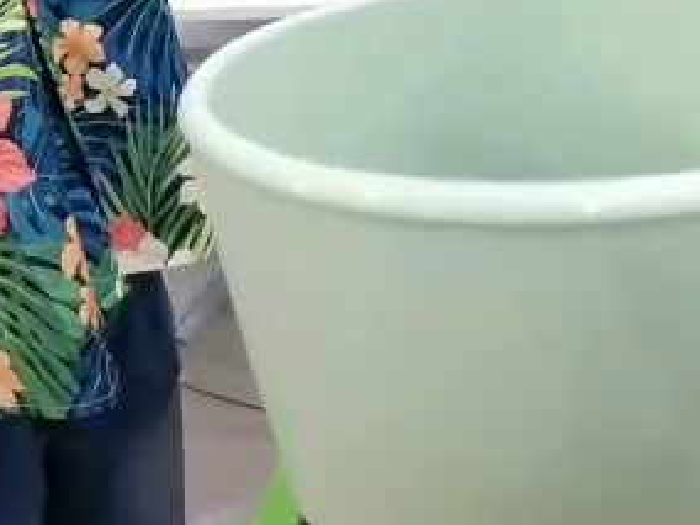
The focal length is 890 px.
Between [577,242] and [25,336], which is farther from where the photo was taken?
[25,336]

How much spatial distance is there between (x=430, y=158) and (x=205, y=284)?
212.4 cm

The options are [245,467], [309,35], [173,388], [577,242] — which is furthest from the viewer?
[245,467]

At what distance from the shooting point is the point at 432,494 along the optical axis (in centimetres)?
7.4

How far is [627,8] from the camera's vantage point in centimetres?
11.2

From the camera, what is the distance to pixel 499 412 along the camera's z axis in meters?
0.065

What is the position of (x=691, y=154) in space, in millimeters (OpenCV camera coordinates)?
(45, -14, 112)

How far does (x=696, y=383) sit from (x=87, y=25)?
43.9 cm

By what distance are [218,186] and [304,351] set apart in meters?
0.015

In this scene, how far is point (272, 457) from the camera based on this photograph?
1.681m

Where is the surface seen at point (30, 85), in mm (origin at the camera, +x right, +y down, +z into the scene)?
(-130, -68, 341)

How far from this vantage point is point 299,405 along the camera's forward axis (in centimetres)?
8.0

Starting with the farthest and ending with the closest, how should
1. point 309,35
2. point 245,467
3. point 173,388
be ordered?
1. point 245,467
2. point 173,388
3. point 309,35

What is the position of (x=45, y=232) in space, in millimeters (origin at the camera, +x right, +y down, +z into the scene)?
(-124, -9, 351)

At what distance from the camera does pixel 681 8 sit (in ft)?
0.352

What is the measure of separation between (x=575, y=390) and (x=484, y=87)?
0.066 metres

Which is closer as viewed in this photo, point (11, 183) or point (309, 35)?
point (309, 35)

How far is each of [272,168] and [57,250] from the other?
31.1 centimetres

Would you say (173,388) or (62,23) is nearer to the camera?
(62,23)

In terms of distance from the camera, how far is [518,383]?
0.062 m

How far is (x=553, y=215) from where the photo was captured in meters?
0.054

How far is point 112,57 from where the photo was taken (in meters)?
0.457
